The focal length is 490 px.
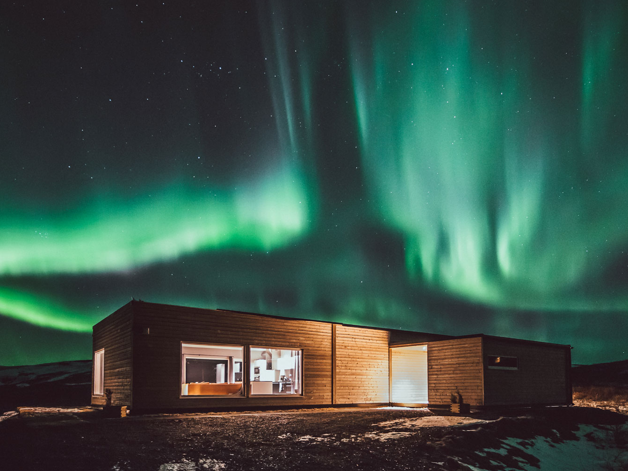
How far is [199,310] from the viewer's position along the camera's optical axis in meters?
15.5

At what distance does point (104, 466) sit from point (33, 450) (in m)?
1.68

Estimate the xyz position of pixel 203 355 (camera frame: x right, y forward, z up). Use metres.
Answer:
(-4.83, 21.89, -5.33)

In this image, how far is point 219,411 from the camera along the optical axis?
1521 cm

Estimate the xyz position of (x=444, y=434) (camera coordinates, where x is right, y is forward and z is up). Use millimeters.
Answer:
(2782, 10324, -4276)

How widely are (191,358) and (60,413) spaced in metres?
8.88

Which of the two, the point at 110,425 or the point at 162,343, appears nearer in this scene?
the point at 110,425

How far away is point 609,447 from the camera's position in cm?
1270

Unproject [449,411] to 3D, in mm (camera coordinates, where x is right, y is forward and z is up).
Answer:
(4609, 16448, -6040)

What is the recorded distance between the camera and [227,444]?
887cm

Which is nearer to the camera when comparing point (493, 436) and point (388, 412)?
point (493, 436)

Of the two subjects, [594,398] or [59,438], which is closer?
[59,438]

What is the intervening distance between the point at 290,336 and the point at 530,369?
9.44 metres

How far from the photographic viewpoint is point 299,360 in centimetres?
1785

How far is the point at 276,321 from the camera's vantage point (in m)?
17.2

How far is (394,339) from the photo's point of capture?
66.7ft

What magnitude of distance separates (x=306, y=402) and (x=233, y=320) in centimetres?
408

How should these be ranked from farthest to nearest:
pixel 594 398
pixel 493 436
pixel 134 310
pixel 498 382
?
1. pixel 594 398
2. pixel 498 382
3. pixel 134 310
4. pixel 493 436

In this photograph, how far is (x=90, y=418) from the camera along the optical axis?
12692 mm

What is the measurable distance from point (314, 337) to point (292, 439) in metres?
8.70

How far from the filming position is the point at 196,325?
607 inches

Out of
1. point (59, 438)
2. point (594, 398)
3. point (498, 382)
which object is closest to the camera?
point (59, 438)

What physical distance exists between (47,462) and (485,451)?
775cm
